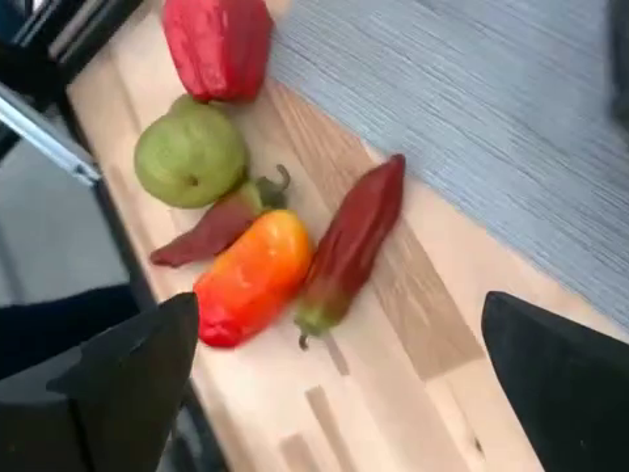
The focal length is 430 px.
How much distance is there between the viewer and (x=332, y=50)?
310 millimetres

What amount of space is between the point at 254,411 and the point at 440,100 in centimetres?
26.6

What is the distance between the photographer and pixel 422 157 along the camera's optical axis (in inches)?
11.15

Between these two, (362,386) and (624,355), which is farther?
(362,386)

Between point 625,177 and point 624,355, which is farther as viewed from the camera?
point 625,177

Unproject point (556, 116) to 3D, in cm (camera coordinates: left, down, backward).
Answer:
(-14.0, -7.0, -25.2)

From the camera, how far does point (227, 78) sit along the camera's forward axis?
303 mm

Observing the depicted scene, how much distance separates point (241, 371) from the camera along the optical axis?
340 millimetres

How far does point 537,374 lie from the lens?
0.283ft

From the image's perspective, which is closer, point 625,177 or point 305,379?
point 625,177

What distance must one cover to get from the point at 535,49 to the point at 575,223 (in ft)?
0.346

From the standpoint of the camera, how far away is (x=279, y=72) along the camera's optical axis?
32.8 centimetres

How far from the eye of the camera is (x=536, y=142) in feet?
0.840

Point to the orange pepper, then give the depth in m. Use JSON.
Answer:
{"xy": [252, 277], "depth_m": 0.289}

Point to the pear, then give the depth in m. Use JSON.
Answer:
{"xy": [189, 155], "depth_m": 0.304}

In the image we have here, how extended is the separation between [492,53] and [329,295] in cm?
18.2

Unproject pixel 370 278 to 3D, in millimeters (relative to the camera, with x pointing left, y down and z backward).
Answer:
(-38, 29, -296)

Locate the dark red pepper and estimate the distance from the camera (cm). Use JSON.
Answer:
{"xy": [353, 241], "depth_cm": 27.8}

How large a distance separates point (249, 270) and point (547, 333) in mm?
225

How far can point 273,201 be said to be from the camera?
1.051 feet
